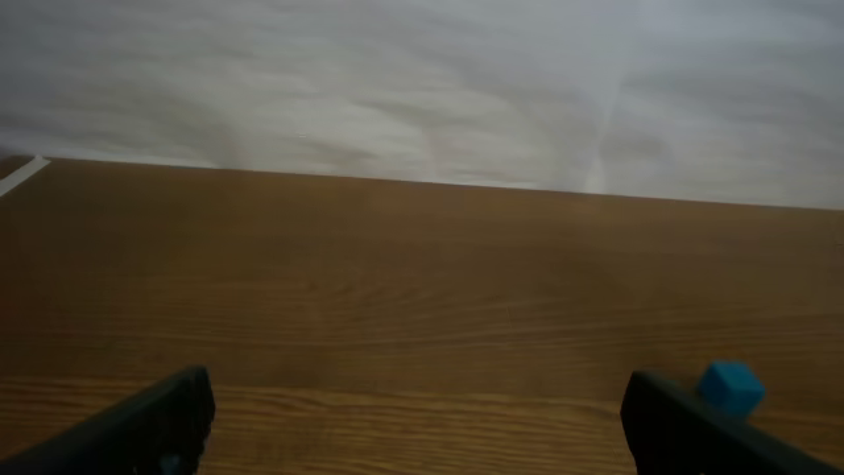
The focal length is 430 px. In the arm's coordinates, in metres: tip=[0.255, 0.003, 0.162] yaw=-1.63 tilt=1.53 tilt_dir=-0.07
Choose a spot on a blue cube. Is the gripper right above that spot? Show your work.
Blue cube: pixel (731, 388)
Spot straight below the gripper: below the image
Offset right in the image ≈ 0.227 m
Offset up in the image ≈ 0.155 m
Image right, in the arm's axes = (cos(yaw), sin(yaw)) = (cos(-1.63), sin(-1.63)) = (-0.059, -0.998)
Image up, in the arm's axes = (-sin(yaw), cos(yaw)) = (0.998, -0.059)
Move = offset right · image right + offset up · image up = 0.227 · (-0.059, -0.998) + 0.155 · (0.998, -0.059) = (0.141, -0.236) m
Goal = tip + move = (0.255, 0.003) + (0.141, -0.236) = (0.396, -0.233) m
Length of the move = √(0.141² + (-0.236)²) = 0.275 m
Lined up (within 0.02 m)? 0.275 ≥ 0.02, so no
